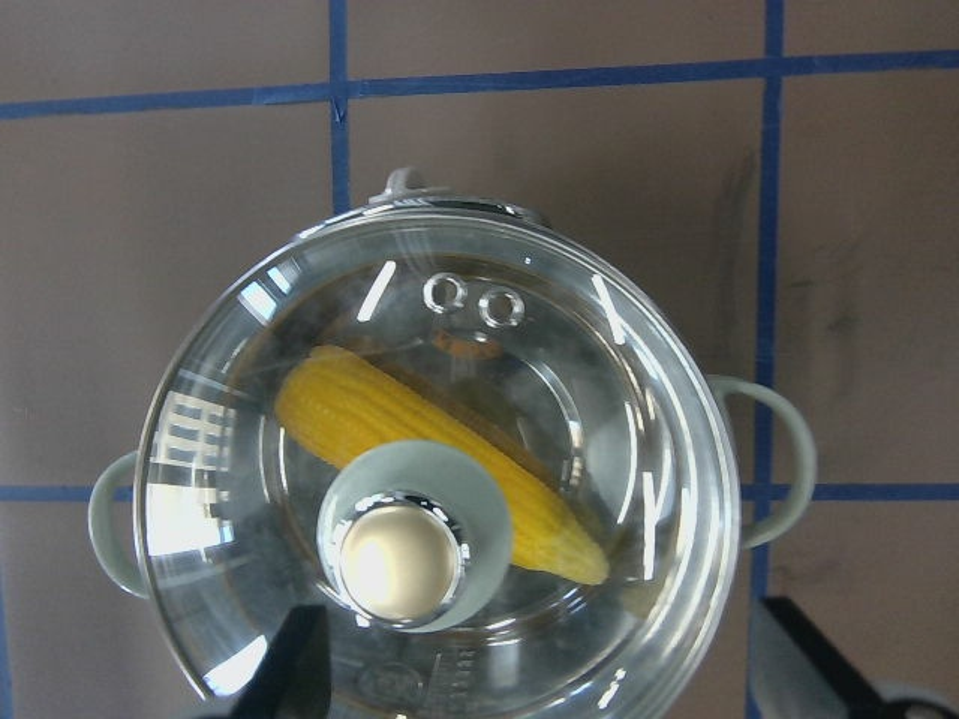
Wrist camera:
<question>camera to the lid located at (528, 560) distance pls
Reply in plain English.</question>
<answer>Its depth is about 32.8 cm.</answer>
<question>Determine the left-right offset of the corn from the fingertips. Reply in plain English.</question>
<answer>About 7.9 cm left.</answer>
<question>What's the forward offset of the corn from the fingertips along the tool axis? Reply in plain English.</question>
<answer>That'd be 16.7 cm.</answer>
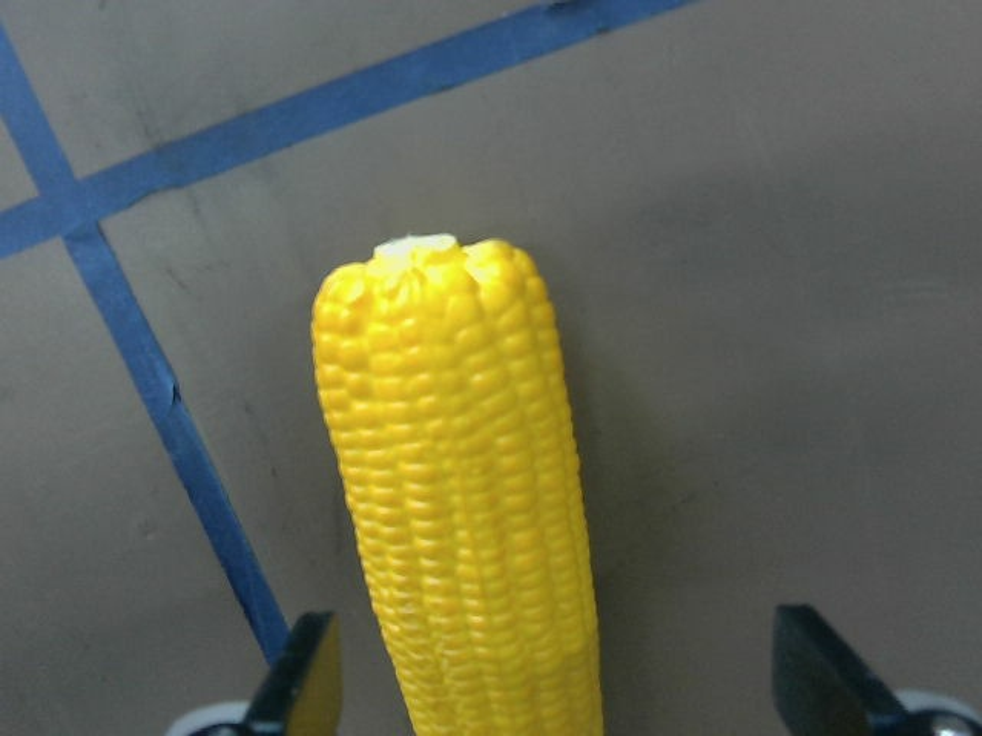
<question>camera to the corn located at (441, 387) distance pls
Reply in plain English.</question>
<answer>Its depth is about 13.2 cm.</answer>
<question>Determine the left-right offset of the corn from the fingertips. Reply in plain English.</question>
<answer>About 2.2 cm left.</answer>
